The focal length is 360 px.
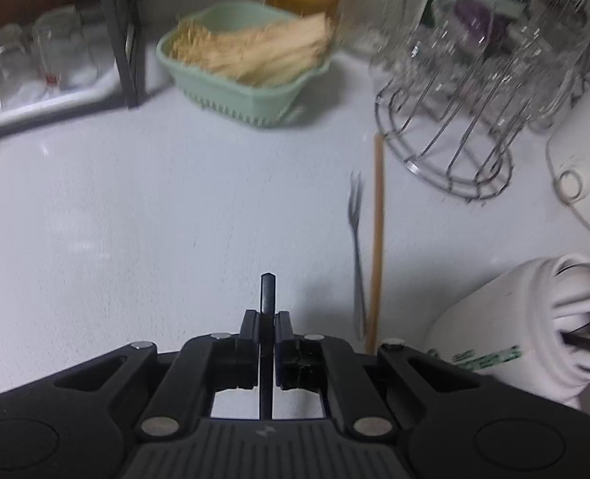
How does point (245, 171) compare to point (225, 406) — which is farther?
point (245, 171)

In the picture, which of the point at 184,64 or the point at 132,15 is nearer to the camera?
the point at 184,64

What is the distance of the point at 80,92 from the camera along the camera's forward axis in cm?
28.4

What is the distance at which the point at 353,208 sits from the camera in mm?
292

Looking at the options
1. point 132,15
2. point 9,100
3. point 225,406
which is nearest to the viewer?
point 225,406

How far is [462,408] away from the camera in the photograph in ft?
0.210

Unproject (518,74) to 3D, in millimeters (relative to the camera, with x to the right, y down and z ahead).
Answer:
(232, -166, 291)

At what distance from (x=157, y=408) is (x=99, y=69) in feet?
1.248

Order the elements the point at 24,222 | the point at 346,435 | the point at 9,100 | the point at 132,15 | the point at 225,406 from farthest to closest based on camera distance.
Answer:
the point at 132,15 > the point at 9,100 > the point at 24,222 > the point at 225,406 > the point at 346,435

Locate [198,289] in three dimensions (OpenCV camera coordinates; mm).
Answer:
(-65, 34, 242)

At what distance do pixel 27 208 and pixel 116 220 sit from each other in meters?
0.090

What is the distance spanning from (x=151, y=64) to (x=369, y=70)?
24.8 cm

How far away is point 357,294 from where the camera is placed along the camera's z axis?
0.258 m

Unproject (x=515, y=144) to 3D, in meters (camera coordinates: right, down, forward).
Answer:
(0.275, -0.116, 0.378)

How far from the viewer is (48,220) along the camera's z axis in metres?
0.245

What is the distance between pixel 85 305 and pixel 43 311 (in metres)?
0.035

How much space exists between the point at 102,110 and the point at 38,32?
0.368 feet

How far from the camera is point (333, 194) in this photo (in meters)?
0.296

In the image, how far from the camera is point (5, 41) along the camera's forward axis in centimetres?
23.2

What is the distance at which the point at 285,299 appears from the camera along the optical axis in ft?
0.815

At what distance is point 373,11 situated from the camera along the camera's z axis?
33.4cm

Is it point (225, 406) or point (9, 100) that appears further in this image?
point (9, 100)

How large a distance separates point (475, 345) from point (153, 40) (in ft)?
1.449
